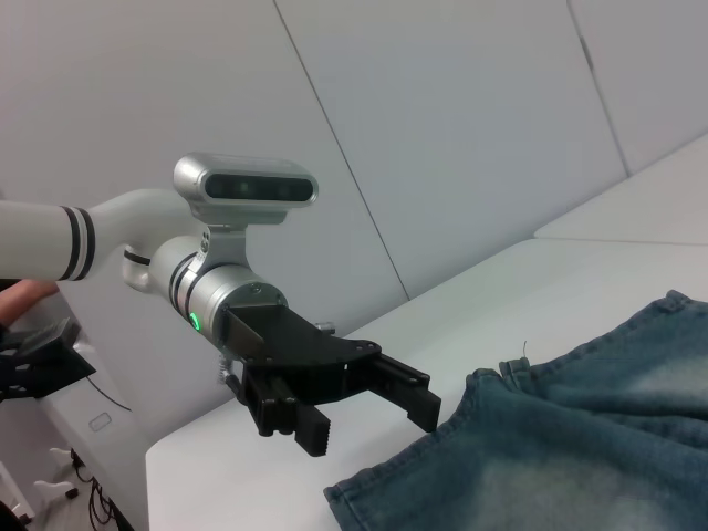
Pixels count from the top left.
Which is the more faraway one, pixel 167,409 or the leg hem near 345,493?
pixel 167,409
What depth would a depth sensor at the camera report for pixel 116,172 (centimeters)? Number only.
83.5
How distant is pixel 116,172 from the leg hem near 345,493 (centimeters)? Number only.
53.1
